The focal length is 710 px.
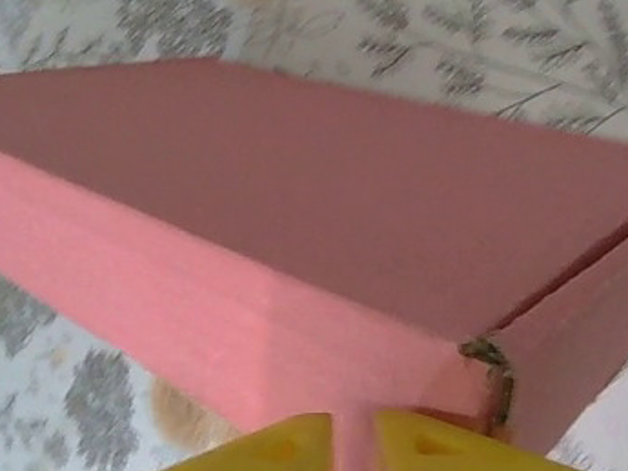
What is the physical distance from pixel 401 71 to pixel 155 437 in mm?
199

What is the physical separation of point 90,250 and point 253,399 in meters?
0.045

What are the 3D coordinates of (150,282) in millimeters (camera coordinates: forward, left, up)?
(125, 28, -8)

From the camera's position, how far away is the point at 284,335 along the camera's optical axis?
0.345 feet

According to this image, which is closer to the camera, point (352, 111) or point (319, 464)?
point (319, 464)

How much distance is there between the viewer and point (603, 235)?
0.124m

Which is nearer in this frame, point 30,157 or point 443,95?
point 30,157

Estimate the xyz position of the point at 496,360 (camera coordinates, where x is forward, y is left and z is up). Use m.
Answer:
(0.085, -0.022, -0.015)

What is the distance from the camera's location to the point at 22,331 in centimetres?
40.2

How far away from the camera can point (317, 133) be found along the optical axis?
18.3 cm

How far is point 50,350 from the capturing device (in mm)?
384

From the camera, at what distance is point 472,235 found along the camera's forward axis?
0.121 metres

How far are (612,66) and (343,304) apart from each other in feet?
0.469

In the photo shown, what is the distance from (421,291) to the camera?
100 millimetres

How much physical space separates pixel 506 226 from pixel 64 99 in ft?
0.440

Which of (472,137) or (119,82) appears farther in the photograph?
(119,82)

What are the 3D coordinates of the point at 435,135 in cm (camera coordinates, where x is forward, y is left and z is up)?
(19.2, -3.3, 2.7)

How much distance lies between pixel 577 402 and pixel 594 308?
0.74 inches

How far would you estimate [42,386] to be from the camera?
1.277ft

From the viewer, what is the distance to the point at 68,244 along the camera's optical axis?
0.141 m

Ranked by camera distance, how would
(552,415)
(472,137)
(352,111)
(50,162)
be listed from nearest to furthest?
1. (552,415)
2. (50,162)
3. (472,137)
4. (352,111)

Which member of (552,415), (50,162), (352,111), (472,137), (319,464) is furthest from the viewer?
(352,111)

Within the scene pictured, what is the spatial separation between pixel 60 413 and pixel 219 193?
0.939 ft
